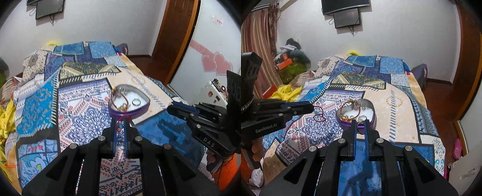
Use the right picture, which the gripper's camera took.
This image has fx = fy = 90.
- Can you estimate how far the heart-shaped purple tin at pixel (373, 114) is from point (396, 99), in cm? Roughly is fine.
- About 12 centimeters
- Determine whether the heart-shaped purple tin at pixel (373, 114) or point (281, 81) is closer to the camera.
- The heart-shaped purple tin at pixel (373, 114)
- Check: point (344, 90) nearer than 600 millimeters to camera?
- Yes
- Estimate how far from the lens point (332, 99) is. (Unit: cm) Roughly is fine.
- About 34 centimeters
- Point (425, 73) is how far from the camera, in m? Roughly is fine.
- About 1.08 meters
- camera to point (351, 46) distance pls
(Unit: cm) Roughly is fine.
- About 133 centimeters
